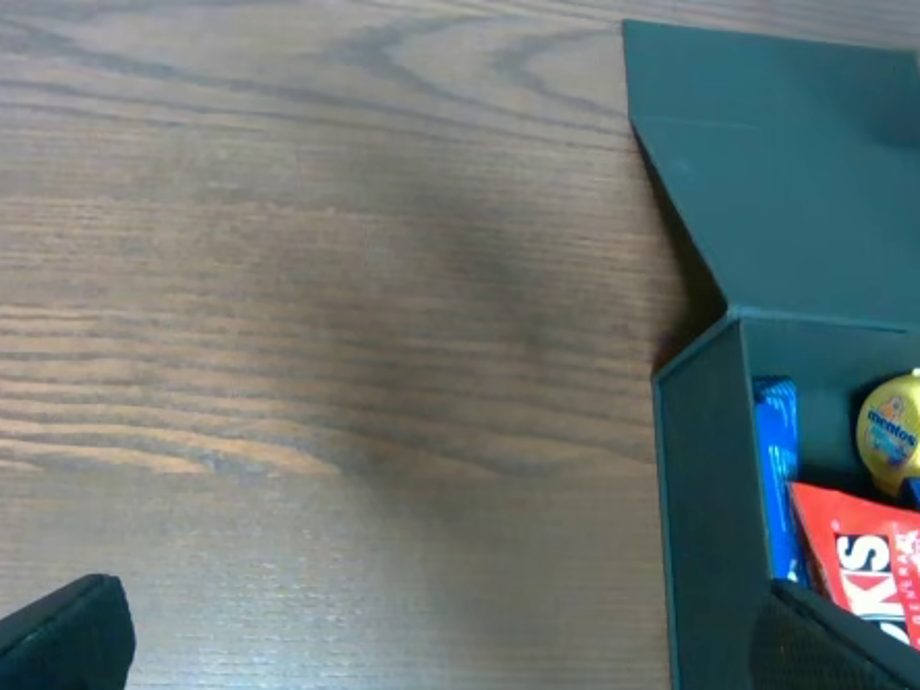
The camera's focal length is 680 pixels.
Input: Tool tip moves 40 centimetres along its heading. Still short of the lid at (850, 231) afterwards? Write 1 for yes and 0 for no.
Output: 0
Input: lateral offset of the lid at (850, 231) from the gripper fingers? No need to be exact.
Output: right: 21 centimetres
